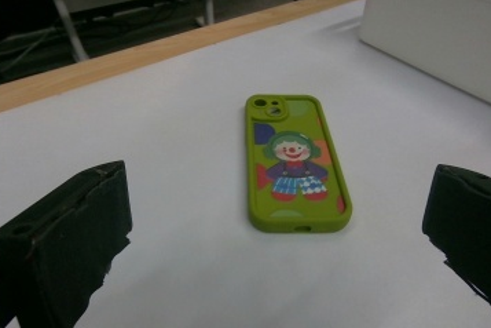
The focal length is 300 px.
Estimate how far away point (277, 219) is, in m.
0.206
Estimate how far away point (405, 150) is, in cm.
27.2
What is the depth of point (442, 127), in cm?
29.6
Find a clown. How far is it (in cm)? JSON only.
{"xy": [295, 172], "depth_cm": 23.7}
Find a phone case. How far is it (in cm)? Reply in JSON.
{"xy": [300, 203], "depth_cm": 21.8}
